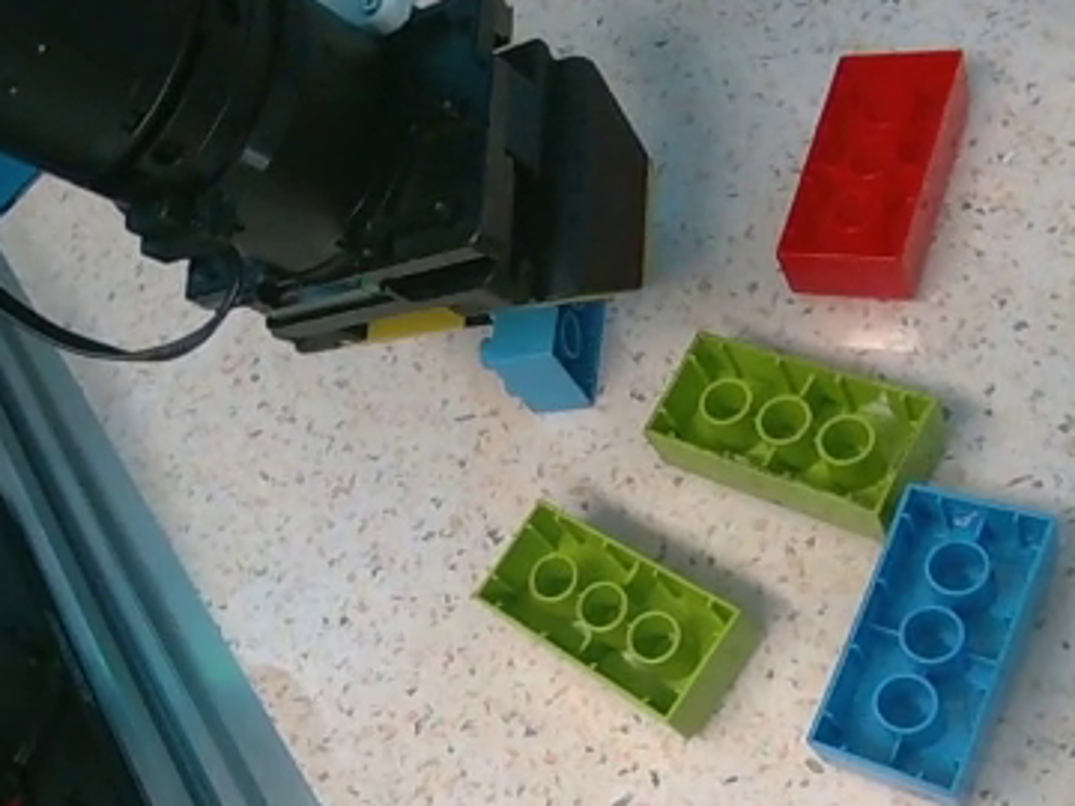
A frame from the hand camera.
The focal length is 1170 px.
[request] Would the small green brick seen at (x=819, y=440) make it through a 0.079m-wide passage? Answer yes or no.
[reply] Yes.
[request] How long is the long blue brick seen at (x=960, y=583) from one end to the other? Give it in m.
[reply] 0.064m.
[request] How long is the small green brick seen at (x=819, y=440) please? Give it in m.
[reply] 0.066m.
